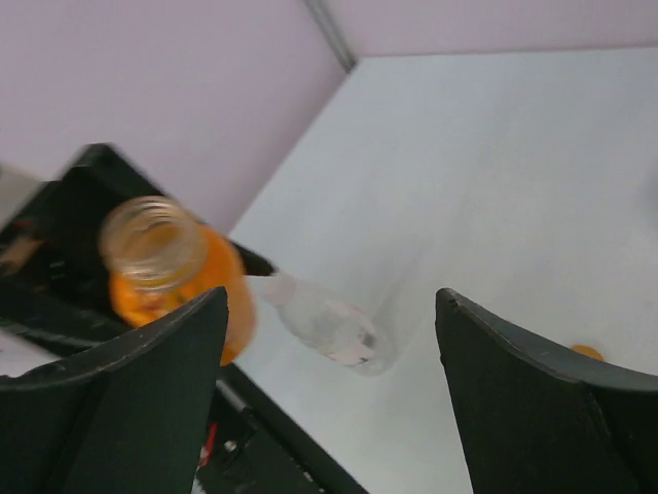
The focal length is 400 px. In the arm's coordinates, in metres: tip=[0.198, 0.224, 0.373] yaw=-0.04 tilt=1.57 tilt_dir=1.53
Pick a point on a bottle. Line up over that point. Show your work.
Bottle: at (325, 323)
Going straight down, the gripper lands at: (520, 467)
Gap right in the image ~ -0.127 m
Gap up in the image ~ 0.119 m
Image right, in the arm's axes = (cos(yaw), sin(yaw)) = (cos(-0.04), sin(-0.04)) = (0.999, -0.040)
Image up, in the arm's axes = (-sin(yaw), cos(yaw)) = (0.040, 0.999)
Move = gap right * image right + gap up * image up = -0.127 * (0.999, -0.040) + 0.119 * (0.040, 0.999) = (-0.122, 0.124) m
Goal = tip + move = (0.198, 0.224) + (-0.122, 0.124) = (0.076, 0.348) m
Length of the move = sqrt((-0.122)**2 + 0.124**2) = 0.174 m
Lined up before the move (within 0.02 m)? 0.174 >= 0.02, so no
